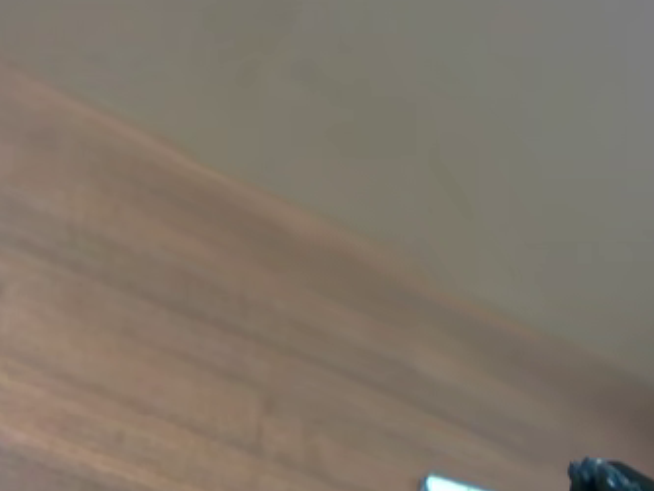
The surface at x=321, y=50 sits 564 mm from the camera.
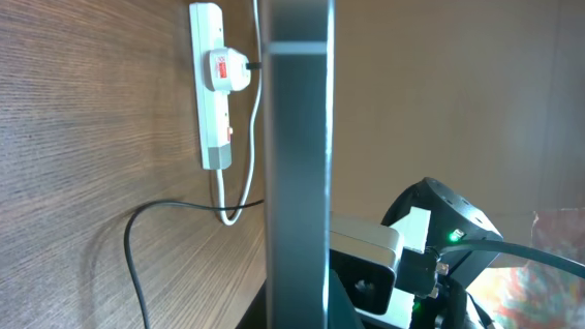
The surface at x=183, y=232 sits 384 mm from the camera.
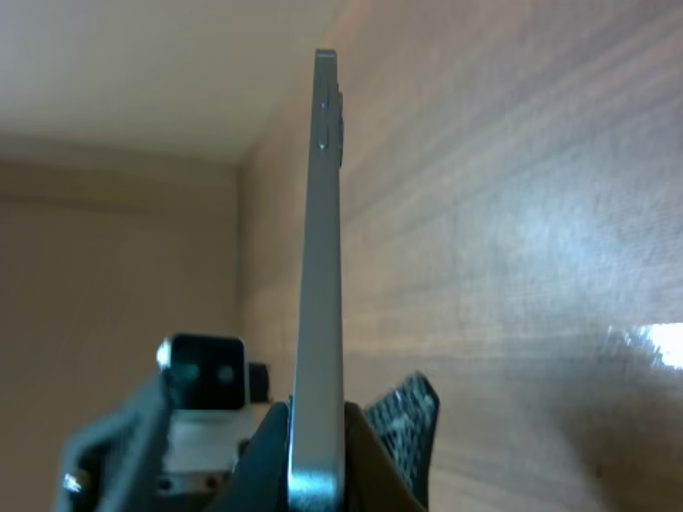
The surface at x=413, y=29 sits 397 mm from the camera.
